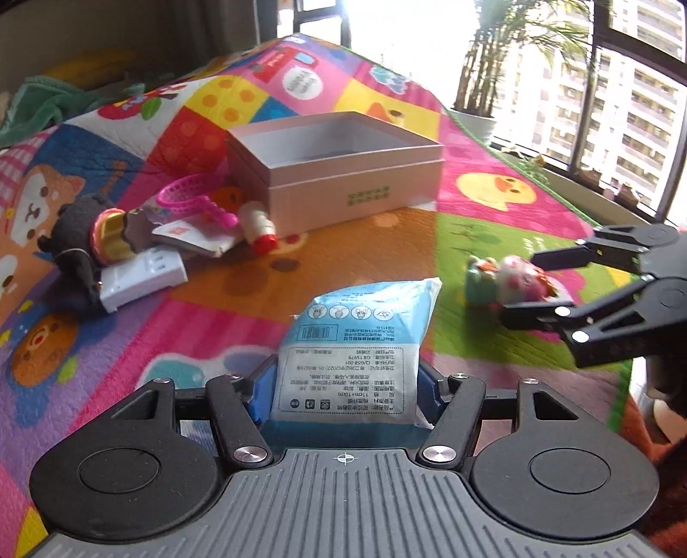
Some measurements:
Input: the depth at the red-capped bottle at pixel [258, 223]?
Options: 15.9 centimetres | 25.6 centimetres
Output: 25.6 centimetres
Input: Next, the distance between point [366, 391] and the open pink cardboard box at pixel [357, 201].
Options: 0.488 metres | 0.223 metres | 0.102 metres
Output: 0.223 metres
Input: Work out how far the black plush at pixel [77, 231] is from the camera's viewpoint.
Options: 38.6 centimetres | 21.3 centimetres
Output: 21.3 centimetres
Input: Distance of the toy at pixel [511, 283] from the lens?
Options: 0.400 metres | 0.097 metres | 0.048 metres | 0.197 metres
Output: 0.197 metres
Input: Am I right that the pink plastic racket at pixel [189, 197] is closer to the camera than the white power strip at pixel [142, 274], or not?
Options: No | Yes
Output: No
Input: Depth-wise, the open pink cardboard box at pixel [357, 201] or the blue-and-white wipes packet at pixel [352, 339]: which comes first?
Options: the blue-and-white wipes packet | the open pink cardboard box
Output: the blue-and-white wipes packet
